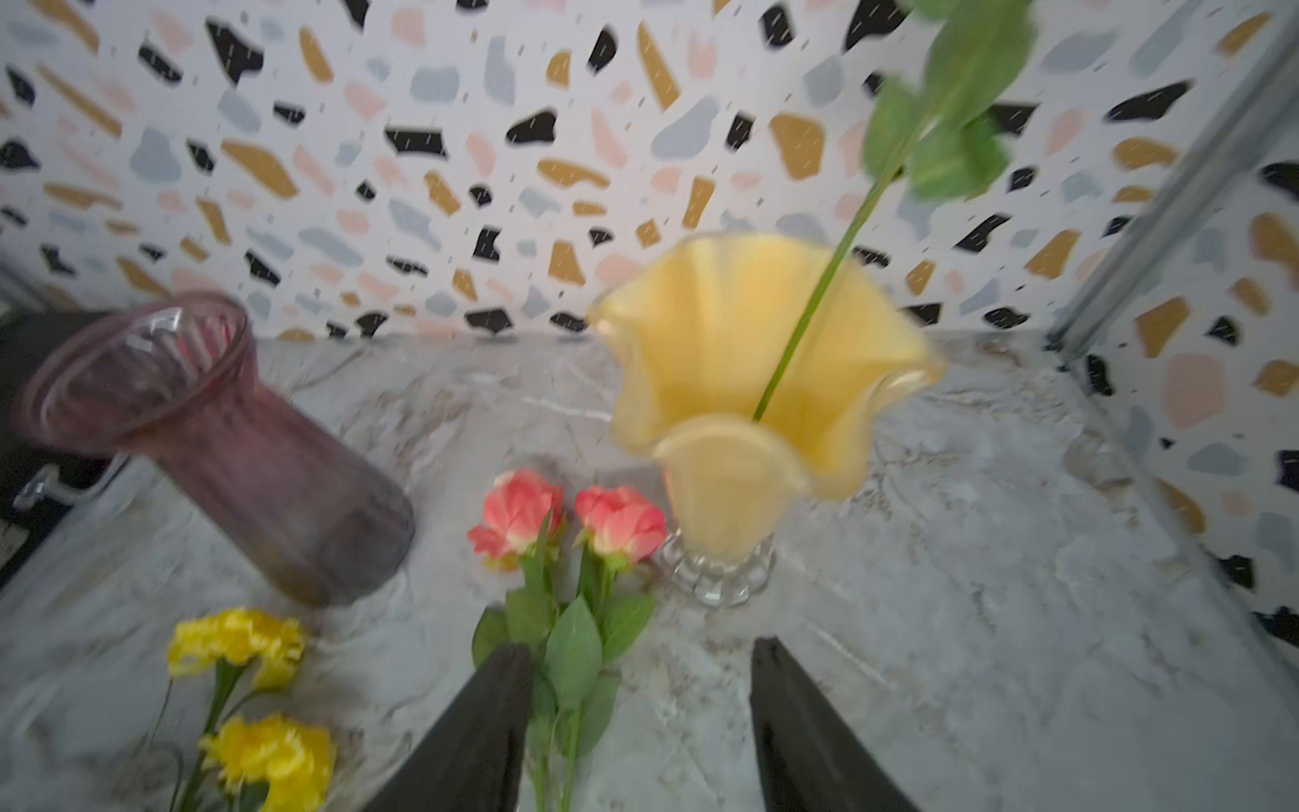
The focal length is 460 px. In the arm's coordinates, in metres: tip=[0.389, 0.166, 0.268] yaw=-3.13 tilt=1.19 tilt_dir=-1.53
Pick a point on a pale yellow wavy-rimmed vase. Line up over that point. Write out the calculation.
Pale yellow wavy-rimmed vase: pixel (697, 325)
Where the gripper would land: (678, 781)
Error right in the image ≈ 0.025 m
Error up in the image ≈ 0.175 m
Image right, in the arm's axes = (cos(yaw), sin(yaw)) = (cos(-3.13), sin(-3.13)) = (-1.000, -0.012)
Image up, in the arm's axes = (-sin(yaw), cos(yaw)) = (0.012, -1.000)
Move = error right × image right + error up × image up = 0.025 × (-1.000, -0.012) + 0.175 × (0.012, -1.000) = (-0.023, -0.175) m
Target = tip + move = (0.389, 0.166) + (-0.023, -0.175) = (0.366, -0.009) m
Distance to move = √((-0.023)² + (-0.175)²) = 0.177 m
Lined up to begin with (within 0.02 m)? 0.177 ≥ 0.02, so no
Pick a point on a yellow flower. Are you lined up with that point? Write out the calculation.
Yellow flower: pixel (237, 635)
Where the gripper would land: (678, 781)
Error right in the image ≈ -0.284 m
Error up in the image ≈ 0.066 m
Image right, in the arm's axes = (cos(yaw), sin(yaw)) = (cos(-3.13), sin(-3.13)) = (-1.000, -0.012)
Image up, in the arm's axes = (-sin(yaw), cos(yaw)) = (0.012, -1.000)
Move = error right × image right + error up × image up = -0.284 × (-1.000, -0.012) + 0.066 × (0.012, -1.000) = (0.285, -0.063) m
Target = tip + move = (0.389, 0.166) + (0.285, -0.063) = (0.674, 0.103) m
Distance to move = √(0.285² + (-0.063)²) = 0.292 m
Lined up (within 0.02 m)? 0.292 ≥ 0.02, so no
